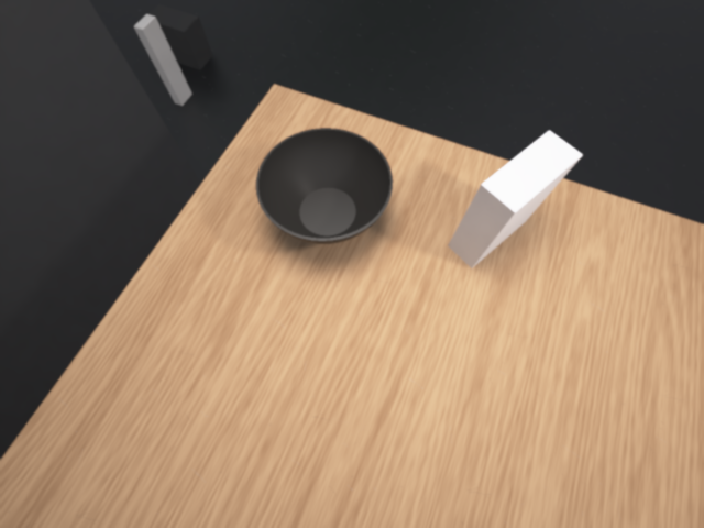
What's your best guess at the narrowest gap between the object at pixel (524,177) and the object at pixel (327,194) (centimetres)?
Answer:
8.0
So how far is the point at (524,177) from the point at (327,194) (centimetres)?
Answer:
23.3
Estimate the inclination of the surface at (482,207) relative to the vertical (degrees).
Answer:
0
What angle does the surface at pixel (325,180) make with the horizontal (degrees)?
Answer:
50
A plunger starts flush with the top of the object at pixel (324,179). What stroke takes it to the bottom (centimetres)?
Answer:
6.4
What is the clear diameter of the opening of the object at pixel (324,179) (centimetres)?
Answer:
14.5
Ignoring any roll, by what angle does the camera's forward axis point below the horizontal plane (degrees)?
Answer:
66
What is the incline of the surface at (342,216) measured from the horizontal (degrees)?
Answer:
0
